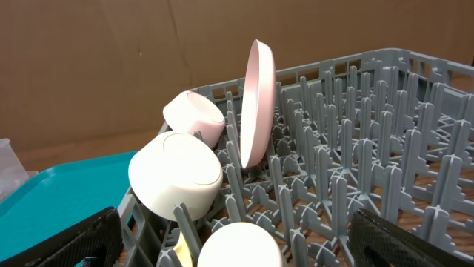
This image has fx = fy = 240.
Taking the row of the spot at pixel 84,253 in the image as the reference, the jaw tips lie above it.
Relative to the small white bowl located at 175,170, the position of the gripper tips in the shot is lower.
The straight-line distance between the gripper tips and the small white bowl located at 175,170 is 18.3 centimeters.
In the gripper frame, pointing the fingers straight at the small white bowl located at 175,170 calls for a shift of 6.7 centimeters to the left and 7.7 centimeters down.
